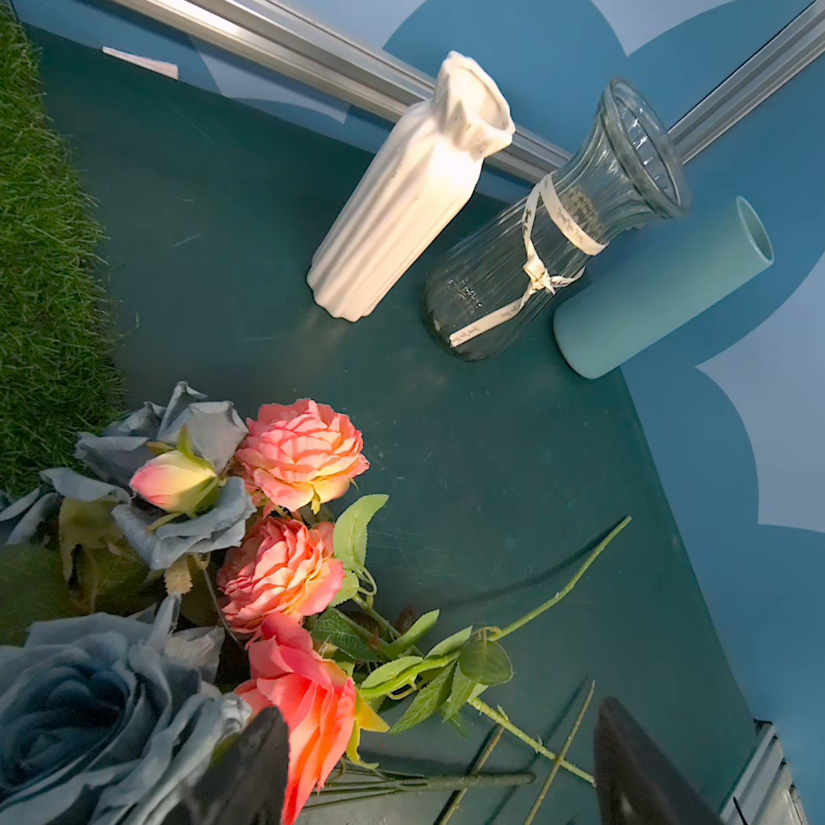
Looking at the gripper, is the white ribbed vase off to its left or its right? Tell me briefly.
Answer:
Left, I think.
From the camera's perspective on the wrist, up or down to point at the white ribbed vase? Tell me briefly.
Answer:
Should be up.
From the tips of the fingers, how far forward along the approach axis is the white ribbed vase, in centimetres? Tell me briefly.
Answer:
24.3 cm ahead.
